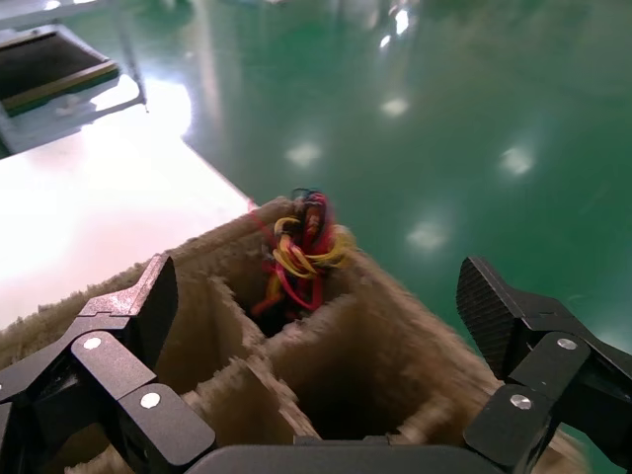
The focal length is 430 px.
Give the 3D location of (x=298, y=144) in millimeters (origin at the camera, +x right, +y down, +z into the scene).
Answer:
(-89, -463, 2166)

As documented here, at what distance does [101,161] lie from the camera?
0.887m

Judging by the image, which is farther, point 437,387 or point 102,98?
point 102,98

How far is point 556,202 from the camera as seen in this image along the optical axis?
1.831m

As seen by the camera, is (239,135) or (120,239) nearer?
(120,239)

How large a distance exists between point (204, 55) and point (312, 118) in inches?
44.02

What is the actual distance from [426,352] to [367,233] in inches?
56.80

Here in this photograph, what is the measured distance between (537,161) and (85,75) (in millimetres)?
1963

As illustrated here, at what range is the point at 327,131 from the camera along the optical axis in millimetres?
2240

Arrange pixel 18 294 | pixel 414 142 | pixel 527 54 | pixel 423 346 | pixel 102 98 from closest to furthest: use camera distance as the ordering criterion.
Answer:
pixel 423 346
pixel 18 294
pixel 102 98
pixel 414 142
pixel 527 54

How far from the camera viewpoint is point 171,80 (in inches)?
104.61

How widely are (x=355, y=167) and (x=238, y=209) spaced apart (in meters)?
1.322

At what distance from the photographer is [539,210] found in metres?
1.801

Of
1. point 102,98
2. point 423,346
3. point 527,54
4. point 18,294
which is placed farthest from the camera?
point 527,54

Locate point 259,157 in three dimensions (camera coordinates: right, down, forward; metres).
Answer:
(-0.278, -0.386, 2.087)

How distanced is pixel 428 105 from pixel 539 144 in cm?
60.3

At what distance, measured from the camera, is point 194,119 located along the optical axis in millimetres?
2326

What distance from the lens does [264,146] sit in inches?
84.95

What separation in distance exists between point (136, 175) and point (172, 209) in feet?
0.472

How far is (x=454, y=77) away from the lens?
2.606m

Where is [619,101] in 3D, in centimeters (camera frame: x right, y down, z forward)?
(158.5, -71.1, 234.9)

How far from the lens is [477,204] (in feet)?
6.037

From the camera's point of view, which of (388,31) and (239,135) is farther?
(388,31)
